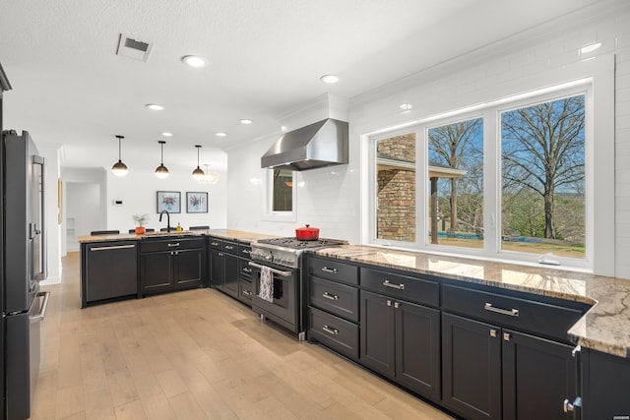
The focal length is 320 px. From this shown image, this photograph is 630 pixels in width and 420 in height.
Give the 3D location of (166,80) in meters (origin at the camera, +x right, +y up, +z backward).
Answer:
(-1.41, 1.23, -3.08)

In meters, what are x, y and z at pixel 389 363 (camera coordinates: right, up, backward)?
(0.55, -1.14, -2.40)

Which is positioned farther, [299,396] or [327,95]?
[327,95]

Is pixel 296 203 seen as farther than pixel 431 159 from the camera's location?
Yes

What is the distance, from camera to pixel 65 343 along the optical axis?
127 inches

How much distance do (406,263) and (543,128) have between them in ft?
4.66

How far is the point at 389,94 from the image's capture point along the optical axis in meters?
3.29

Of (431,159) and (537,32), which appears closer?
(537,32)

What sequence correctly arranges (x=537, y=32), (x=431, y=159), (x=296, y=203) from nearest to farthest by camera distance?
(x=537, y=32) → (x=431, y=159) → (x=296, y=203)

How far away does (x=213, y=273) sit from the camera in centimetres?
524

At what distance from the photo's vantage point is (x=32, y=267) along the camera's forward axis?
2.24m

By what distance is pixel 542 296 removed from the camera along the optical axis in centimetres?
165

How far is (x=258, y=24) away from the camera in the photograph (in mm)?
2154

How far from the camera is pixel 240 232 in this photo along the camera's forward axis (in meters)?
5.73

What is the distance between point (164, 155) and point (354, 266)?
626 centimetres

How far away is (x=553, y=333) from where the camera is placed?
1.60 meters

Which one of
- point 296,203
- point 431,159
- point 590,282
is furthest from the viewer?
point 296,203

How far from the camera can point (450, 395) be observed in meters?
2.03

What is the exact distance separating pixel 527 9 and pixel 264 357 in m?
3.23

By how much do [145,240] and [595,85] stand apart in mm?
5241

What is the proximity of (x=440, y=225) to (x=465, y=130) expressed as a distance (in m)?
0.88

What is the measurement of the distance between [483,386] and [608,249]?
3.66 ft

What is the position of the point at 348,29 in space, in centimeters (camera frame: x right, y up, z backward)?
(23, 124, -221)
